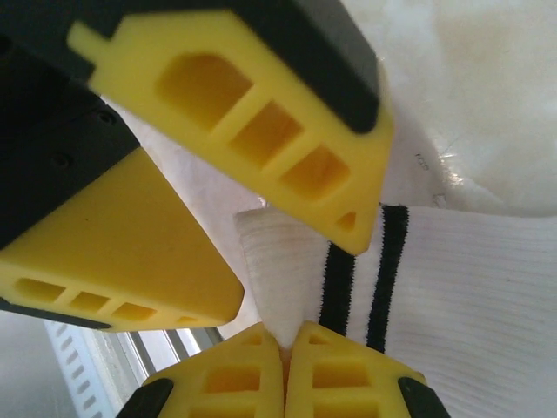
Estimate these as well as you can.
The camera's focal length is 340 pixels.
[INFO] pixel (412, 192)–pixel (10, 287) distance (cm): 13
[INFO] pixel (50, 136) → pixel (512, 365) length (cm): 16
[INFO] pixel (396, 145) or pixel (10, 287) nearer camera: pixel (10, 287)
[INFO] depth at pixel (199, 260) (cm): 11
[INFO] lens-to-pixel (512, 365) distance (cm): 11
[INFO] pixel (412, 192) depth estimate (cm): 13
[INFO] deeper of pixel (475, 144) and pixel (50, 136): pixel (475, 144)
